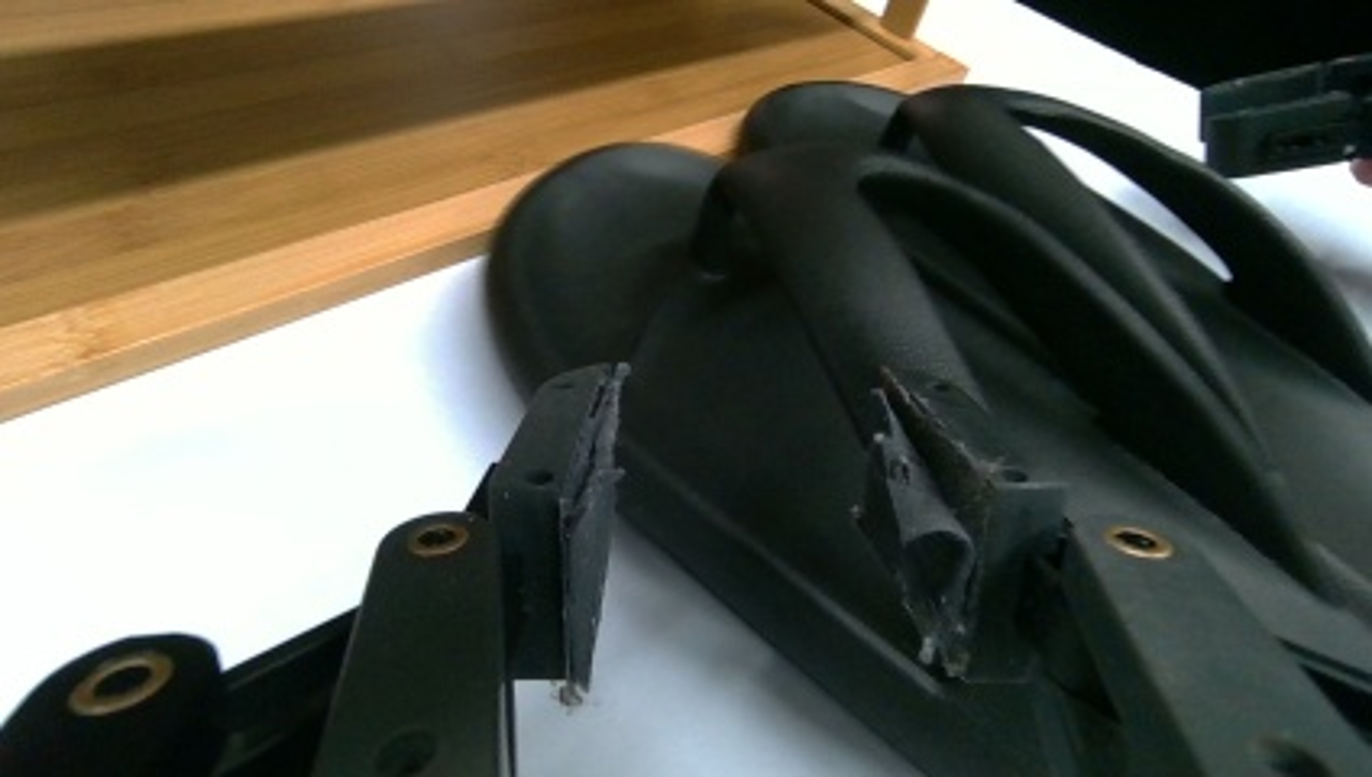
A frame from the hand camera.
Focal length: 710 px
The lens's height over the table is 6.2 inches.
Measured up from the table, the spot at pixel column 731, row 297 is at 0.7 inches.
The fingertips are 2.6 inches off the table.
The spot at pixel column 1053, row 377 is 0.8 inches above the table.
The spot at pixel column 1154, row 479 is 1.0 inches above the table.
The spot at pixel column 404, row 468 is 0.0 inches above the table.
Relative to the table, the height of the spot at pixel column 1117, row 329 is 1.7 inches.
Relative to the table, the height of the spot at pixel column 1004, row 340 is 0.7 inches.
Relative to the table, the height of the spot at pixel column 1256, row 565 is 1.1 inches.
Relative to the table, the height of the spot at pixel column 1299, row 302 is 1.2 inches.
